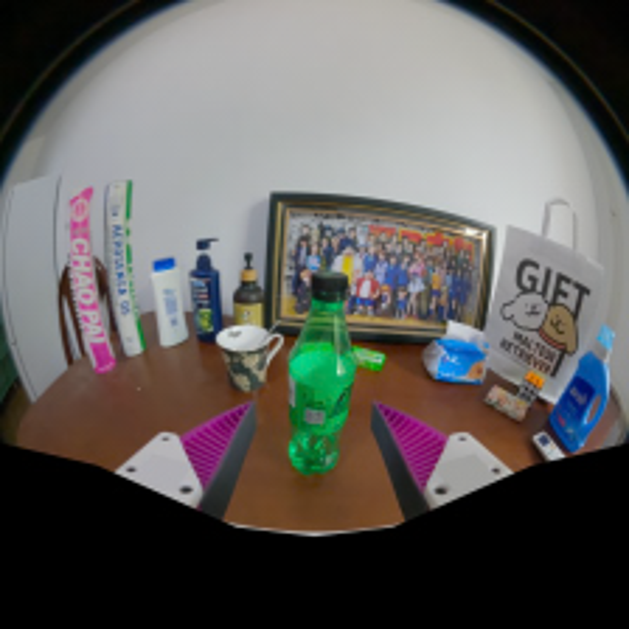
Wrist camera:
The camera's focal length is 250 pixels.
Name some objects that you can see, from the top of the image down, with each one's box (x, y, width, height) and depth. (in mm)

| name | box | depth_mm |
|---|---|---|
| framed group photo | [267, 191, 227, 152] | 577 |
| dark blue pump bottle | [188, 239, 34, 104] | 510 |
| brown pump bottle | [233, 253, 31, 73] | 519 |
| green plastic bottle | [289, 272, 68, 203] | 201 |
| camouflage mug | [216, 326, 68, 67] | 374 |
| blue tissue pack | [424, 334, 65, 51] | 450 |
| small green packet | [354, 345, 31, 26] | 505 |

